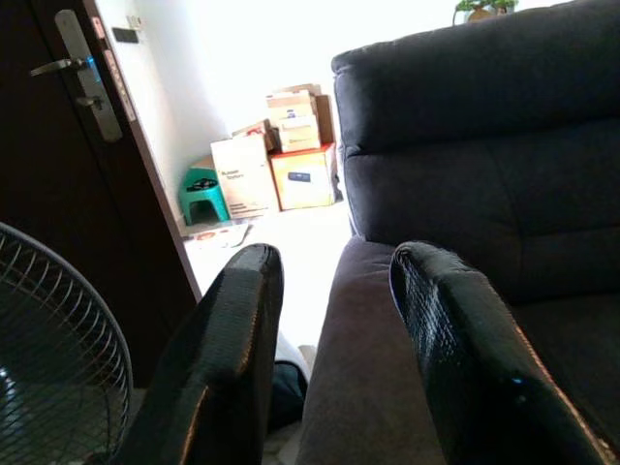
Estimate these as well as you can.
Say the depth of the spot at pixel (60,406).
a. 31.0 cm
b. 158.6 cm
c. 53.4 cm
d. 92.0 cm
a.
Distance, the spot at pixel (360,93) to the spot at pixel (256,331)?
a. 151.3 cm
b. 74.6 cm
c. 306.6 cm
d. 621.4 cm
b.
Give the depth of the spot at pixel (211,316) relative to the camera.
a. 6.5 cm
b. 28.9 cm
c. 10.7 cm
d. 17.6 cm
a.
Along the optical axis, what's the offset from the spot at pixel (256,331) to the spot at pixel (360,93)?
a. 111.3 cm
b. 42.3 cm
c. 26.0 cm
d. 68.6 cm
d.
